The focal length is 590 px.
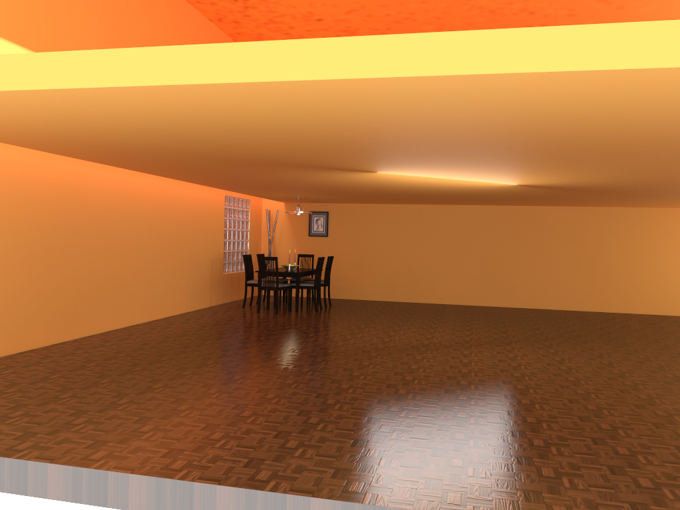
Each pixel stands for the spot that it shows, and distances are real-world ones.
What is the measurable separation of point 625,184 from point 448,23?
377 cm

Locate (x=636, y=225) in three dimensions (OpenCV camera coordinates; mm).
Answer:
(4773, -476, 9480)

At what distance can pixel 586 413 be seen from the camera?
3768 millimetres

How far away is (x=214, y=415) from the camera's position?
11.5ft

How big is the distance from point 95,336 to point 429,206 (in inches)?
238

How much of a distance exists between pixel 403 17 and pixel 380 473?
7051 millimetres

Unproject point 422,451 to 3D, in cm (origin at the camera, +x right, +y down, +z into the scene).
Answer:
(42, 100, 300)

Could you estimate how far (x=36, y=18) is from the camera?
17.1ft

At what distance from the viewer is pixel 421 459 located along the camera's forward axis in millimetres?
2895

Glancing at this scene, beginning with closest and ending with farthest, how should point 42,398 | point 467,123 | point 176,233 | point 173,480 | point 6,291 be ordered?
point 173,480 < point 467,123 < point 42,398 < point 6,291 < point 176,233

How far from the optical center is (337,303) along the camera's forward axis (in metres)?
9.77

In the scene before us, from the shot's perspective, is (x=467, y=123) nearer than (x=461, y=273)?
Yes

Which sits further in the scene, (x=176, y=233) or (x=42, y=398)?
(x=176, y=233)

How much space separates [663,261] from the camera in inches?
370

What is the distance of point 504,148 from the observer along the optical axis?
3.98 meters

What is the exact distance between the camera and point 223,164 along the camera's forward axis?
5.29 meters

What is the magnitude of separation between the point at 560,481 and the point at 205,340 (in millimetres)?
4070

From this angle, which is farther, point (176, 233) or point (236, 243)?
point (236, 243)

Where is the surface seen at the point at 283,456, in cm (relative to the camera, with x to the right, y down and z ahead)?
(-28, 99, 288)

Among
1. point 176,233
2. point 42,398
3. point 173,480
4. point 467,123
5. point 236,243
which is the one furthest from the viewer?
point 236,243

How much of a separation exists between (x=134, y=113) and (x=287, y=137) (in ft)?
3.28

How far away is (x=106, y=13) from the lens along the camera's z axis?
6.20 metres

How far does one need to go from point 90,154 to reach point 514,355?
4.22 meters
